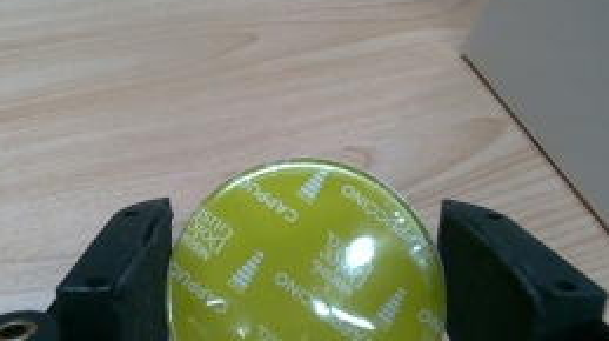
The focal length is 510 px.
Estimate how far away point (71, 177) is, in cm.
15.0
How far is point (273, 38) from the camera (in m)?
0.189
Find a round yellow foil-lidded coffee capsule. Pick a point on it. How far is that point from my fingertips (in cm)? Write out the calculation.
Where the fingertips would meet: pixel (297, 243), depth ≈ 11.4 cm
Round yellow foil-lidded coffee capsule: pixel (306, 278), depth ≈ 8.4 cm
Ahead = object depth − fingertip depth = 8.4 − 11.4 = -3.0 cm
Right of the fingertips ≈ -0.1 cm
Down from the fingertips ≈ 0.4 cm
Straight-line distance = √(ahead² + right² + down²) = √((-3.0)² + (-0.1)² + 0.4²) = 3.0 cm
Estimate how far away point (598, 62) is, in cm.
13.8
